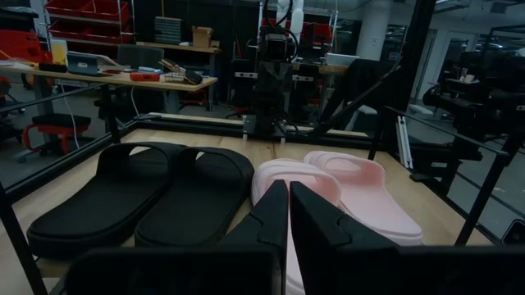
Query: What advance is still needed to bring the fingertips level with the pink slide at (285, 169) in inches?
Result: 8.1
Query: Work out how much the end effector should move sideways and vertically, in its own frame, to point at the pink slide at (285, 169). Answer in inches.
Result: right by 0.6 / down by 3.2
